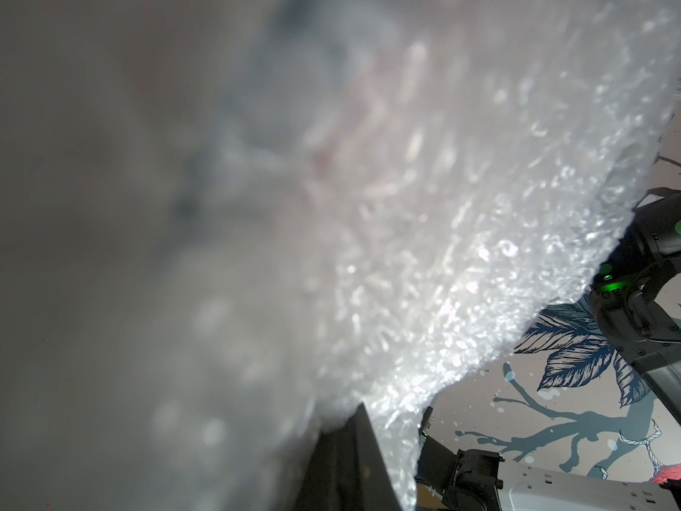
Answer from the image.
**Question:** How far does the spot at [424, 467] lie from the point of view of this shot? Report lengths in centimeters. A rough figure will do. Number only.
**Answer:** 49

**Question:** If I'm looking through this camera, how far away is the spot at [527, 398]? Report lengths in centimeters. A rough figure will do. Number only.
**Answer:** 70

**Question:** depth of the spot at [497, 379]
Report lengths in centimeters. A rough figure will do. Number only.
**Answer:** 73

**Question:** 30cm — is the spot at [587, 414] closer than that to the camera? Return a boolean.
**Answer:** false

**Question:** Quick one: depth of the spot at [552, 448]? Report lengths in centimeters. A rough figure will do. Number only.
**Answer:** 67

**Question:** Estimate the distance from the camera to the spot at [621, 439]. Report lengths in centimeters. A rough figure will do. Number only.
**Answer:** 61

